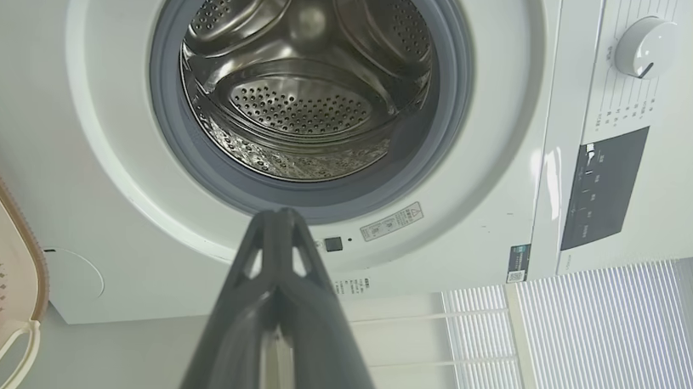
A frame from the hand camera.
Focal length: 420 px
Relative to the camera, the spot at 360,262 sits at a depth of 574 millimetres.
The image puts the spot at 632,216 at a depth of 566 millimetres.
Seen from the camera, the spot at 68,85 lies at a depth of 405 millimetres.
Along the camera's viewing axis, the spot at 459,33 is 418 millimetres out.
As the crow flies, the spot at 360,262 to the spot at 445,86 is 255 millimetres.
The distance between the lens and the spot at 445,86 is 452 millimetres.
